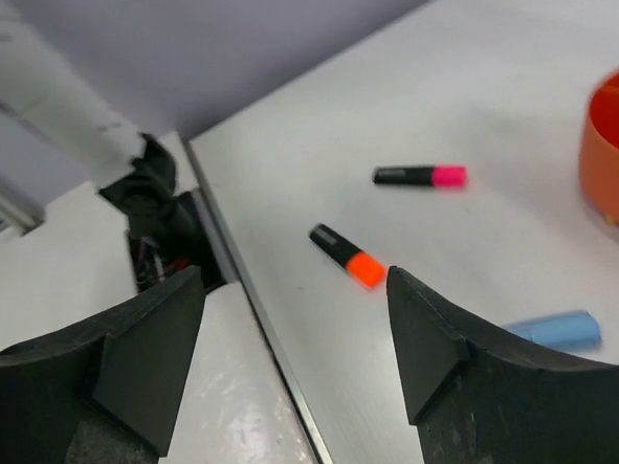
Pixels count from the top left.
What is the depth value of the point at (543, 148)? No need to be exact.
around 45 cm

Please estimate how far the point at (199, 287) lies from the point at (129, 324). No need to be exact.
around 6 cm

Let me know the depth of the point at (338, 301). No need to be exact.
around 42 cm

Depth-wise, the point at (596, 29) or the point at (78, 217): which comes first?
the point at (596, 29)

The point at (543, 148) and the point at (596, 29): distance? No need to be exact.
around 24 cm

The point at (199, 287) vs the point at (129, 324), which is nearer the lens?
the point at (129, 324)

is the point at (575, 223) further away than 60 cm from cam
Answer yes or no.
no

